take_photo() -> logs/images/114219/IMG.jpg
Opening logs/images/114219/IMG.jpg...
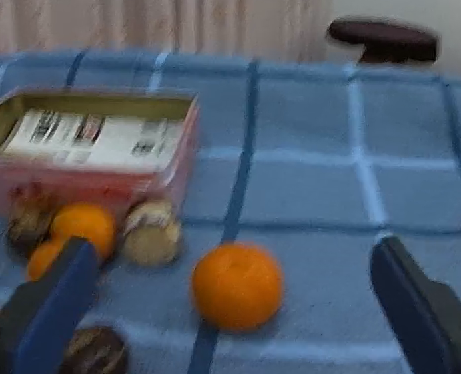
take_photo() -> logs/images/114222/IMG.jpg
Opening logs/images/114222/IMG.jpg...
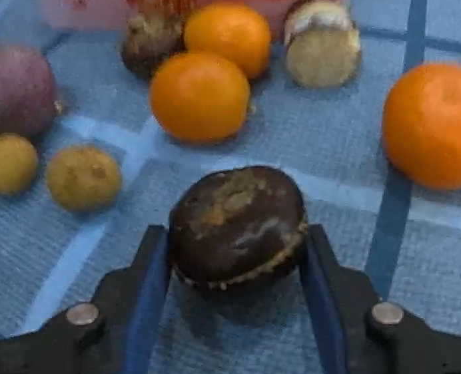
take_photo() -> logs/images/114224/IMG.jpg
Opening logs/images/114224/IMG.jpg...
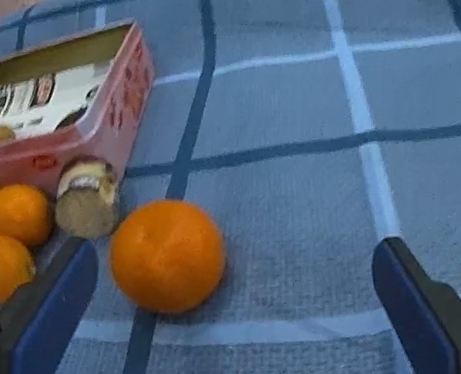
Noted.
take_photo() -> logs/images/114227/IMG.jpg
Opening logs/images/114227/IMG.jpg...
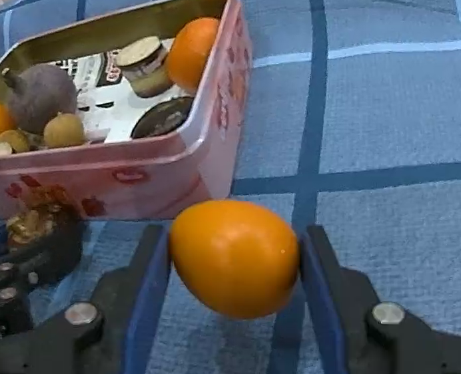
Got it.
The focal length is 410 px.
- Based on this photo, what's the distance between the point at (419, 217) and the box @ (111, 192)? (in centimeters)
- 13.5 centimeters
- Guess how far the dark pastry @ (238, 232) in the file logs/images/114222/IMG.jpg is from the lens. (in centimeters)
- 11.0 centimeters
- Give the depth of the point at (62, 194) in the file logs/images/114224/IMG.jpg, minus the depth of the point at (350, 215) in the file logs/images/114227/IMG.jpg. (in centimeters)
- 2.6 centimeters
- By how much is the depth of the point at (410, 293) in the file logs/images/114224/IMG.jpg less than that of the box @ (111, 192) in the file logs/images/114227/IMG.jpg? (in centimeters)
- 9.7 centimeters
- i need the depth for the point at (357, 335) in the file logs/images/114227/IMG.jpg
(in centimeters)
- 7.4 centimeters
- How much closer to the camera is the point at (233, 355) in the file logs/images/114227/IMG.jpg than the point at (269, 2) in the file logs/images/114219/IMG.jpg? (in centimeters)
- 185.0 centimeters
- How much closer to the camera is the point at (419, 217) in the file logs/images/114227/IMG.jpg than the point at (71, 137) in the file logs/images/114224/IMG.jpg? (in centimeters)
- 5.1 centimeters
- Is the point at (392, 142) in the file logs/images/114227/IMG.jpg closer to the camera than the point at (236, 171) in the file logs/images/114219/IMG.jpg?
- yes
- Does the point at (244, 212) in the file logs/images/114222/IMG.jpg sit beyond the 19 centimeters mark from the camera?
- no
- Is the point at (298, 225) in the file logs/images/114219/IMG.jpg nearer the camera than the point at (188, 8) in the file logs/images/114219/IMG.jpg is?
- yes
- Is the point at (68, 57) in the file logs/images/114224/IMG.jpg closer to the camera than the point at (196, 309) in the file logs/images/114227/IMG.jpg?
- no
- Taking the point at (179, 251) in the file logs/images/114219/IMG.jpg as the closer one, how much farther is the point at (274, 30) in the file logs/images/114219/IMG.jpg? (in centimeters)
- 184.8 centimeters
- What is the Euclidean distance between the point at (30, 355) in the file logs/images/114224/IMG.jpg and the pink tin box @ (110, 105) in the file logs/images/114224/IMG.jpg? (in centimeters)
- 18.2 centimeters
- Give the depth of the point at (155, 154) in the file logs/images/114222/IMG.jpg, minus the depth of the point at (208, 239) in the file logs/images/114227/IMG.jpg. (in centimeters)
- 5.7 centimeters
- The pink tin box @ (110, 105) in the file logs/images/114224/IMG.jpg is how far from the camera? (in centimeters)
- 23.1 centimeters
